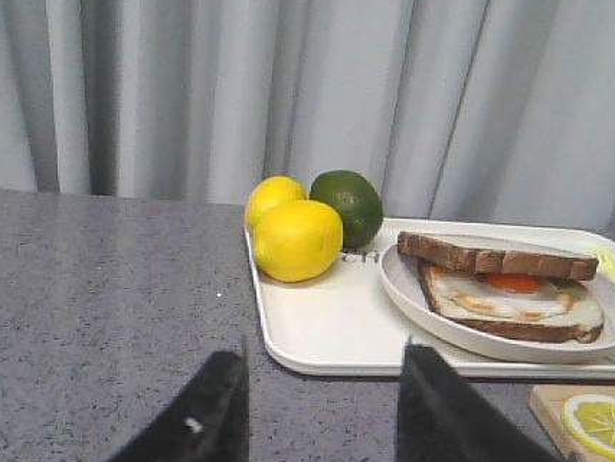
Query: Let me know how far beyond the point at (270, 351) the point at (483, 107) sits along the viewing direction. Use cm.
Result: 27.7
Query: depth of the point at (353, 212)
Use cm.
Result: 61.4
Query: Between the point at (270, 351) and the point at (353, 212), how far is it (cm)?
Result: 19.5
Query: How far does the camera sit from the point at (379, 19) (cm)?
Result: 67.3
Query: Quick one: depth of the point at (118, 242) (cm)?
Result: 60.8
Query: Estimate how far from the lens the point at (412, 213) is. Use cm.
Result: 76.6
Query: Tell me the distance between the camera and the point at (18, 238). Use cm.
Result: 59.5
